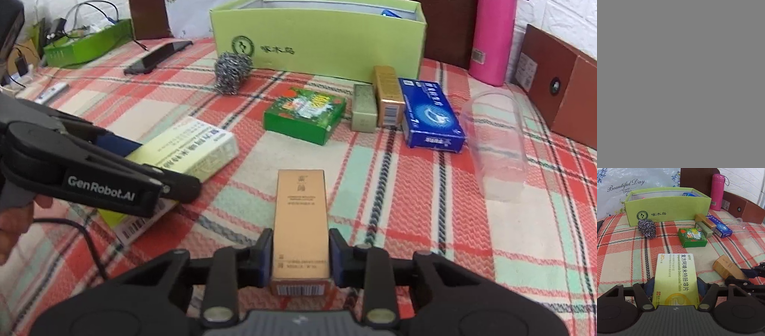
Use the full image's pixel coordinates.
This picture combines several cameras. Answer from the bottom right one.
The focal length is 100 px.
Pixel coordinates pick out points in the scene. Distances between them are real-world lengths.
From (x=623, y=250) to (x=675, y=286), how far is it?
0.162 metres

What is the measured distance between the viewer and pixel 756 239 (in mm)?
325

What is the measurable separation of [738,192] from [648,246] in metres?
0.657

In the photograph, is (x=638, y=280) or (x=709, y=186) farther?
(x=709, y=186)

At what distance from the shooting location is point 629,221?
25.9cm

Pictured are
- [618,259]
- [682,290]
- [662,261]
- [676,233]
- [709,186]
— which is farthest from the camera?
[709,186]

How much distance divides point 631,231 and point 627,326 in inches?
10.74

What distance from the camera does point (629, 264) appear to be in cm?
18.2

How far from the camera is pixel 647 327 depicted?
0.038 meters

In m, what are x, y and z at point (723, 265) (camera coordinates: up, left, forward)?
(-0.026, -0.086, 0.179)

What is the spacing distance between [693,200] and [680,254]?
0.666 ft

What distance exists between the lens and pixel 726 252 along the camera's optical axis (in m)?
0.243

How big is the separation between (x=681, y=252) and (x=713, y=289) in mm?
141

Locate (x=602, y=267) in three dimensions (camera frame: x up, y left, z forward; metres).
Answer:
(-0.035, 0.180, 0.164)

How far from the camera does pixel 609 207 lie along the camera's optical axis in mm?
324

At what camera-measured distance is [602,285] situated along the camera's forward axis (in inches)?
5.37

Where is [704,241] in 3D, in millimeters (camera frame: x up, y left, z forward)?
(26, -57, 234)

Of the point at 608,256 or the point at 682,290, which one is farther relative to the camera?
the point at 608,256

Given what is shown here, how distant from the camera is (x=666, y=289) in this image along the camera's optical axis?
0.414 feet

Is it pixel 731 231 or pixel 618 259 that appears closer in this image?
pixel 618 259

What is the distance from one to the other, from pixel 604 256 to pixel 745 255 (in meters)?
0.393

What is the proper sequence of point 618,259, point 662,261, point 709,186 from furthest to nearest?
point 709,186
point 618,259
point 662,261

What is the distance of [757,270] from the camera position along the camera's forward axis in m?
0.146
